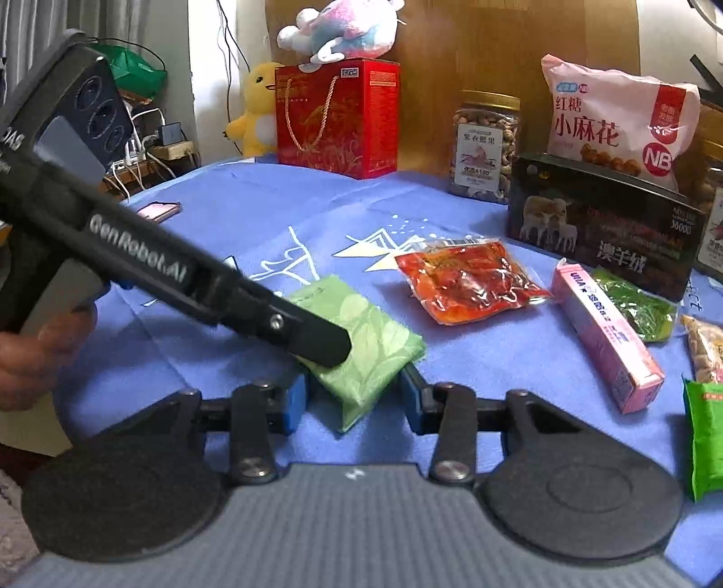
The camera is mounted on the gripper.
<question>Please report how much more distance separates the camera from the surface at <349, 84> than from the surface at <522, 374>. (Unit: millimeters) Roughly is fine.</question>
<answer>Approximately 279 millimetres.</answer>
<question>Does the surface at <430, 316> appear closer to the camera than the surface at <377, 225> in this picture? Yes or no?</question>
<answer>Yes.</answer>
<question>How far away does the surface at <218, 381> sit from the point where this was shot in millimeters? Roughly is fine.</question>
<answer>Approximately 161 millimetres.</answer>
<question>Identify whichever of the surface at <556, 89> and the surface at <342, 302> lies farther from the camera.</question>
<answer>The surface at <556, 89>.</answer>
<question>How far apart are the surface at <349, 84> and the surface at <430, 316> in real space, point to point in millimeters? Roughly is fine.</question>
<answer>Approximately 402 millimetres.</answer>
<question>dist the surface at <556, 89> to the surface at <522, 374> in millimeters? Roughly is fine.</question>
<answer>Approximately 405 millimetres.</answer>
